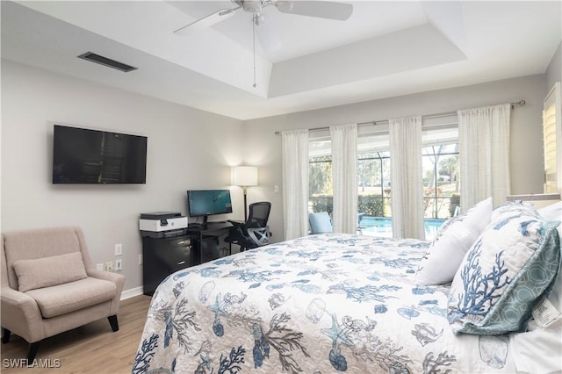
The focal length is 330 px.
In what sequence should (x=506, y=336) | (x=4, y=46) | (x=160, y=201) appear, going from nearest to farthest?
(x=506, y=336)
(x=4, y=46)
(x=160, y=201)

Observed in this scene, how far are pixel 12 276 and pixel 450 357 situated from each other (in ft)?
10.4

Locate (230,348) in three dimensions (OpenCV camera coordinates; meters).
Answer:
(-0.23, 0.74, 1.49)

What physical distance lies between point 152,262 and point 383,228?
9.96 ft

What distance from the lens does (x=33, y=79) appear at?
3072mm

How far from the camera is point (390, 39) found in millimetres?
3381

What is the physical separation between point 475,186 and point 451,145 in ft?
1.98

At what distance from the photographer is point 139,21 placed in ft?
8.84

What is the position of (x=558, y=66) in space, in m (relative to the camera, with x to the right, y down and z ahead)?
(2.42, -1.05, 2.85)

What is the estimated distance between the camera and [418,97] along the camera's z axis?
13.5 feet

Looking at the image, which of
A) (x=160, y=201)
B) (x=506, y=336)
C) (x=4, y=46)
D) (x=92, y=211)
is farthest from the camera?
(x=160, y=201)

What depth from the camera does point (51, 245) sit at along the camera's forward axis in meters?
2.97

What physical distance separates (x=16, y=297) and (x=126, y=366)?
3.09 feet

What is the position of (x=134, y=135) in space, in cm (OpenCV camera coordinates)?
(-172, -60, 384)

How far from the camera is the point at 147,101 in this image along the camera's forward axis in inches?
161

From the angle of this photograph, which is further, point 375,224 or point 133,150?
point 375,224

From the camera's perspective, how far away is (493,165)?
365 cm

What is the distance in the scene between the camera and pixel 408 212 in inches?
163

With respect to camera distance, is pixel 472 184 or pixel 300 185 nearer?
pixel 472 184

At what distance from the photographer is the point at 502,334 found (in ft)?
3.51

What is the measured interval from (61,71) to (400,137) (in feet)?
12.7

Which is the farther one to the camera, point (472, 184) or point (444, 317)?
point (472, 184)

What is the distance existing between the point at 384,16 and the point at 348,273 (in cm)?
247
